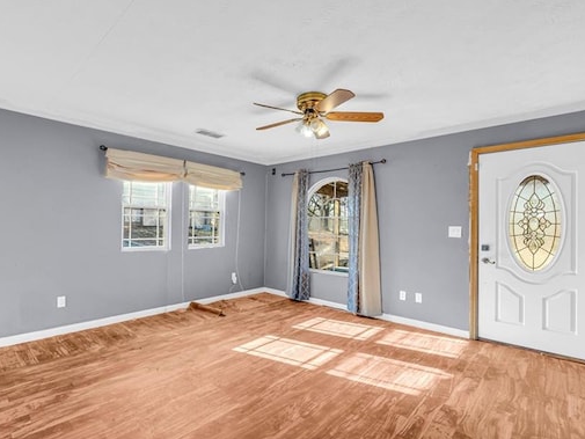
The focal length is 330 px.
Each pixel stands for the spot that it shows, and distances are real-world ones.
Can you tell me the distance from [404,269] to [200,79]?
3451 millimetres

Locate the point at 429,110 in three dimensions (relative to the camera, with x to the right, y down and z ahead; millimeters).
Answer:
(1408, -1135, 3609)

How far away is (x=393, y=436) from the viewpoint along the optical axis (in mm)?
2093

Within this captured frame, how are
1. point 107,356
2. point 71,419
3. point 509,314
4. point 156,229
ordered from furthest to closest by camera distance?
1. point 156,229
2. point 509,314
3. point 107,356
4. point 71,419

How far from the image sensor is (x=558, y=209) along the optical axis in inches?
139

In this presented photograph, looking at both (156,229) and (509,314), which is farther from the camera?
(156,229)

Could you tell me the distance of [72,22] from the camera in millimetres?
1949

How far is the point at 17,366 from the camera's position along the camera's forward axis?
273 centimetres

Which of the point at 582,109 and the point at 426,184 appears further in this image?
the point at 426,184

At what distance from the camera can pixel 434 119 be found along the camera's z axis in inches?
155

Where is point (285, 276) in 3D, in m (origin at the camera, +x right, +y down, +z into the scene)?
(-0.15, 1.02, 5.91)

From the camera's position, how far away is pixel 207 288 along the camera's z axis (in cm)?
518

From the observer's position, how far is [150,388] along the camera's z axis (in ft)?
8.21

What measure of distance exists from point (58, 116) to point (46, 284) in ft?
6.21

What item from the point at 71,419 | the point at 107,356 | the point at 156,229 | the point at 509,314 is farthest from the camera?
the point at 156,229

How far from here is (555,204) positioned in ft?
11.6

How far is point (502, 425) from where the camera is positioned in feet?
7.50

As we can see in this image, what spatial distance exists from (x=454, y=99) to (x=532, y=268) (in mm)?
1944

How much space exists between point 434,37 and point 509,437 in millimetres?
2565

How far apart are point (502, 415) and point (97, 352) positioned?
11.4ft

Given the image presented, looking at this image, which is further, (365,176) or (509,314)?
(365,176)

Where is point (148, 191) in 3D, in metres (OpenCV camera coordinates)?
(-2.02, -0.39, 4.46)

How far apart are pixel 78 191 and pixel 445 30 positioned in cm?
391
